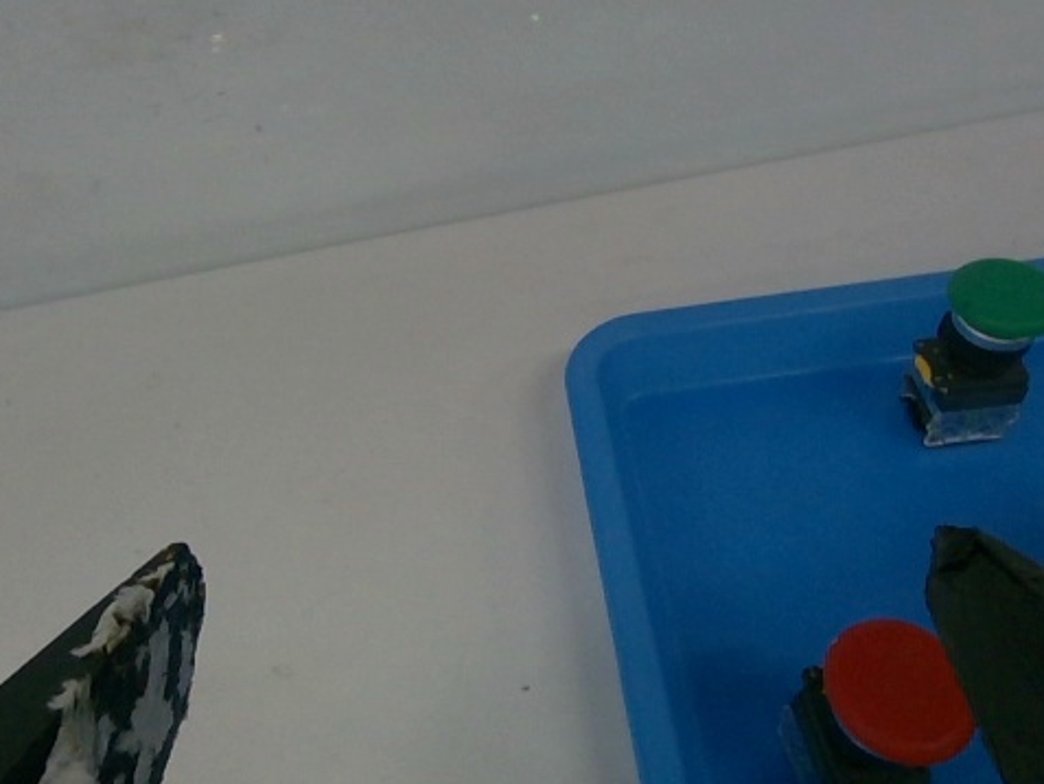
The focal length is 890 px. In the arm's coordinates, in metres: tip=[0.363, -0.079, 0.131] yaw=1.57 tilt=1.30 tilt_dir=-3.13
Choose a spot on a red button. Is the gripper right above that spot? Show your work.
Red button: at (896, 695)
Spot straight below the gripper: below the picture
Gap right in the picture ≈ 0.081 m
Gap up in the picture ≈ 0.042 m
Picture right, in the arm's axes = (cos(yaw), sin(yaw)) = (cos(1.57), sin(1.57)) = (0.001, 1.000)
Picture up, in the arm's axes = (-sin(yaw), cos(yaw)) = (-1.000, 0.001)
Move = gap right × picture right + gap up × picture up = 0.081 × (0.001, 1.000) + 0.042 × (-1.000, 0.001) = (-0.042, 0.081) m
Goal = tip + move = (0.363, -0.079) + (-0.042, 0.081) = (0.321, 0.002) m
Distance to move = √((-0.042)² + 0.081²) = 0.091 m
Lined up (within 0.02 m)? 0.091 ≥ 0.02, so no
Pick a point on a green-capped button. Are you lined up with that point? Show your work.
Green-capped button: at (1001, 298)
Spot straight below the gripper: below the picture
Gap right in the picture ≈ 0.161 m
Gap up in the picture ≈ 0.178 m
Picture right, in the arm's axes = (cos(yaw), sin(yaw)) = (cos(1.57), sin(1.57)) = (0.001, 1.000)
Picture up, in the arm's axes = (-sin(yaw), cos(yaw)) = (-1.000, 0.001)
Move = gap right × picture right + gap up × picture up = 0.161 × (0.001, 1.000) + 0.178 × (-1.000, 0.001) = (-0.178, 0.161) m
Goal = tip + move = (0.363, -0.079) + (-0.178, 0.161) = (0.185, 0.082) m
Distance to move = √((-0.178)² + 0.161²) = 0.240 m
Lined up (within 0.02 m)? 0.240 ≥ 0.02, so no
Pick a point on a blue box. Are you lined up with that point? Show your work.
Blue box: at (596, 399)
Spot straight below the gripper: below the picture
Gap right in the picture ≈ 0.018 m
Gap up in the picture ≈ 0.185 m
Picture right, in the arm's axes = (cos(yaw), sin(yaw)) = (cos(1.57), sin(1.57)) = (0.001, 1.000)
Picture up, in the arm's axes = (-sin(yaw), cos(yaw)) = (-1.000, 0.001)
Move = gap right × picture right + gap up × picture up = 0.018 × (0.001, 1.000) + 0.185 × (-1.000, 0.001) = (-0.185, 0.018) m
Goal = tip + move = (0.363, -0.079) + (-0.185, 0.018) = (0.178, -0.061) m
Distance to move = √((-0.185)² + 0.018²) = 0.186 m
Lined up (within 0.02 m)? 0.186 ≥ 0.02, so no
